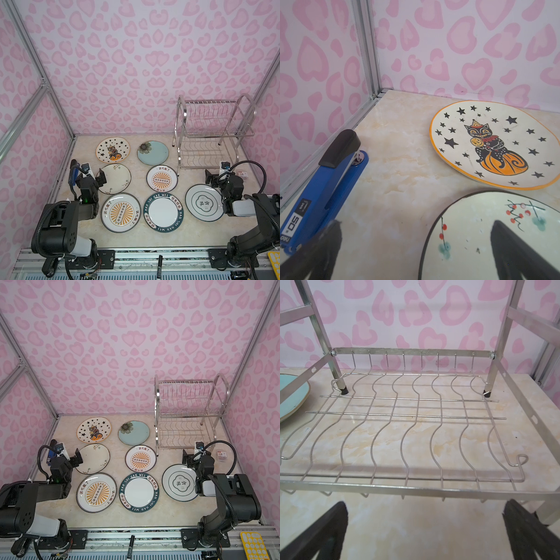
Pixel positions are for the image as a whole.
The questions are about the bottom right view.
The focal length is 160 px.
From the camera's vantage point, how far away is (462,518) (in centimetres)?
17.1

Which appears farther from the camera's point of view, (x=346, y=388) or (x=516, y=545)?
(x=346, y=388)

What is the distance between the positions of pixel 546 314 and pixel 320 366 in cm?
48.1

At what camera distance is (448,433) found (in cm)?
25.9

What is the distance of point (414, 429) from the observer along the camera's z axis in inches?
10.53

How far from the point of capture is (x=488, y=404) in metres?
0.31

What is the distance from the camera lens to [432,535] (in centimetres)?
16.1

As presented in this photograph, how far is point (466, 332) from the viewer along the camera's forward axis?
0.39 metres

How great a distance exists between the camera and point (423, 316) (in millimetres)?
375

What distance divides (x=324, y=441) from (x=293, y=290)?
35.8 centimetres

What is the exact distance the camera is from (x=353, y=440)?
0.25 metres

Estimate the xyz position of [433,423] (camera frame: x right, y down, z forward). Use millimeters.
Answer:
(25, 7, 276)

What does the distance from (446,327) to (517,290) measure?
18.4 centimetres

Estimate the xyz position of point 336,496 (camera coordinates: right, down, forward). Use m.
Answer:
(-0.099, 0.086, 0.191)

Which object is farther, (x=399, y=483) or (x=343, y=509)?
(x=399, y=483)

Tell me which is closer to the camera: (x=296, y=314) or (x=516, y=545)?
(x=516, y=545)

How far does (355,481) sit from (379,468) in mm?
33
